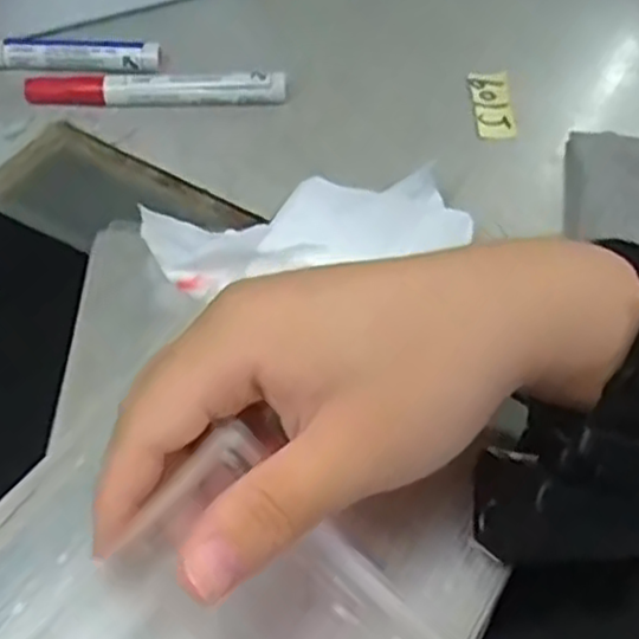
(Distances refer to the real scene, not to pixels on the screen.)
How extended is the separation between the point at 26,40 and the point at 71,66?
28mm

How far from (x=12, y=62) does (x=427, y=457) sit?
36.3 centimetres

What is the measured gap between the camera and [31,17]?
1.556ft

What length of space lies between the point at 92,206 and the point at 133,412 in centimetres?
19.9

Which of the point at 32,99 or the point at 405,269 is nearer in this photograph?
the point at 405,269

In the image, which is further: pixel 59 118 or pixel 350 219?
pixel 59 118

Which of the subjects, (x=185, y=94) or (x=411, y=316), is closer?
(x=411, y=316)

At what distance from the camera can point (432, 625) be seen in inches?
9.71

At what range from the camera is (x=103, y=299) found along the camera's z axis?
1.158 ft

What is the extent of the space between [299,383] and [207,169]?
0.23 m

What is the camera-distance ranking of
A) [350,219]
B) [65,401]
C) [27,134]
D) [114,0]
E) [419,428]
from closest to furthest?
[419,428]
[65,401]
[350,219]
[27,134]
[114,0]

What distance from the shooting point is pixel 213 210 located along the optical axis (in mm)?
410

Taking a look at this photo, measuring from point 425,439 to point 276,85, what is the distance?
0.910 feet

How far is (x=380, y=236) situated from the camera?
36.6 cm

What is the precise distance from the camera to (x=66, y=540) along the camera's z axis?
25.9cm

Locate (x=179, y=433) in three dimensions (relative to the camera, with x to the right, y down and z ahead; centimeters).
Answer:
(-3.9, 3.1, 22.8)

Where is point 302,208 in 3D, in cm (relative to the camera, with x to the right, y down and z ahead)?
(-0.8, -5.0, 37.1)

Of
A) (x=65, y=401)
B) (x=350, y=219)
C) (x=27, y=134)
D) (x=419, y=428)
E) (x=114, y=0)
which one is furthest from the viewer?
(x=114, y=0)

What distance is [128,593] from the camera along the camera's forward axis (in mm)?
254

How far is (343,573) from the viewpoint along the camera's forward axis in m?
0.25

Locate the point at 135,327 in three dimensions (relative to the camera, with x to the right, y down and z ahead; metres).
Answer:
(-0.078, 0.003, 0.347)

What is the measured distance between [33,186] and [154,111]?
0.08 metres

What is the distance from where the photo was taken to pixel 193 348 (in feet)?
0.74
